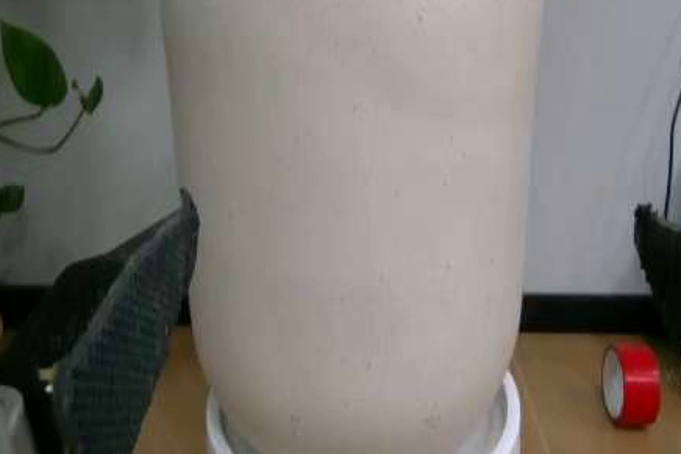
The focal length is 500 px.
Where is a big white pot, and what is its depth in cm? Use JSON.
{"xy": [353, 39], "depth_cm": 39.1}
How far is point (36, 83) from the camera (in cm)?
59.5
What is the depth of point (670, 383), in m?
0.852
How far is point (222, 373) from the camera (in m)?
0.516
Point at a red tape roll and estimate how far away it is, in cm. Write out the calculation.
Location: (631, 370)
Edge pixels: (602, 385), (659, 385)
Apparent span = 659 - 602 = 57 px
Actual span ≈ 8.3 cm
Depth = focal length × actual span / apparent span = 500 × 8.3 / 57 = 72.8 cm
